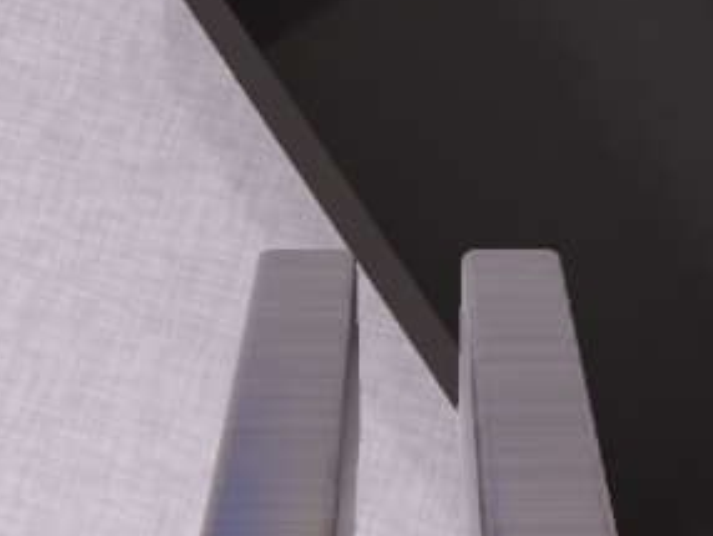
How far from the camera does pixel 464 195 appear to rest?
0.330 meters

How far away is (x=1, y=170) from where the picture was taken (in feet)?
1.133

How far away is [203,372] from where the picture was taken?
1.095 feet

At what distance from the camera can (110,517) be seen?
33.1 cm

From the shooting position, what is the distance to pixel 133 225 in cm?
34.0

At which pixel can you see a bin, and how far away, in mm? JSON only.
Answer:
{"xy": [626, 90], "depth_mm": 330}
